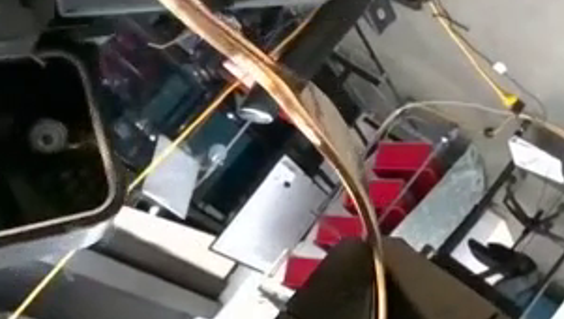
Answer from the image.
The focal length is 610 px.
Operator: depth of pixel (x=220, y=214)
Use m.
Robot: 4.53
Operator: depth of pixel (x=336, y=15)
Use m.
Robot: 2.33
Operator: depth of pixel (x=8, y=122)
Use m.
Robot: 0.15
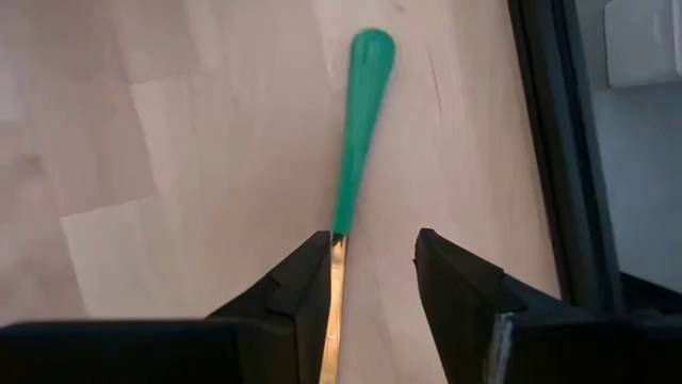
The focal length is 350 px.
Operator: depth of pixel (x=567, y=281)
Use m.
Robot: 0.19
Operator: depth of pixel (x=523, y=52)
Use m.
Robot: 0.18
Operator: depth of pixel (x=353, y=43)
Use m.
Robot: 0.18
